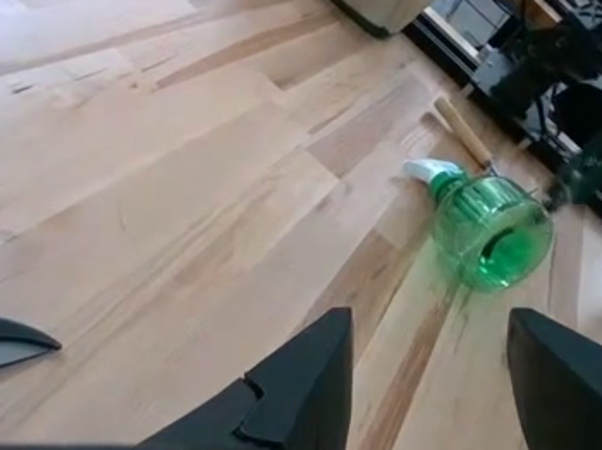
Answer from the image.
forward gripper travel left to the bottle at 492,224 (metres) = 0.304
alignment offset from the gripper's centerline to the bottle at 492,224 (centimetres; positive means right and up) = [7.3, -7.4]
